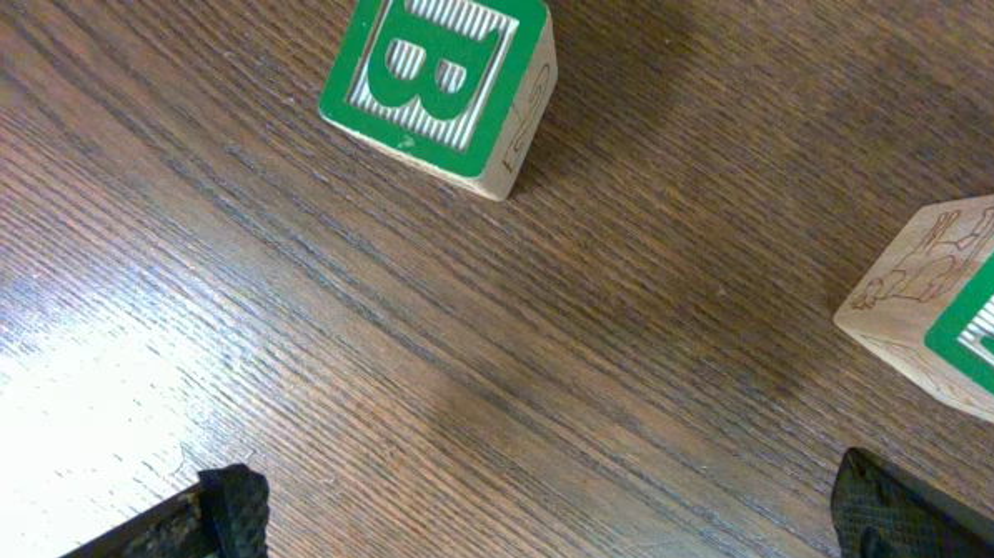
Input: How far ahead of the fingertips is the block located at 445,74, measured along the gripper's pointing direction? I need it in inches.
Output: 1.1in
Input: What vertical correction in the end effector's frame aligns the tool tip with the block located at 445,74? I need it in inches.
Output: 2.6in up
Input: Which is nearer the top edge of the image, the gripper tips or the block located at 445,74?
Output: the block located at 445,74
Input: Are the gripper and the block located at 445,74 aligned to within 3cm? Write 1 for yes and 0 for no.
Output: 0
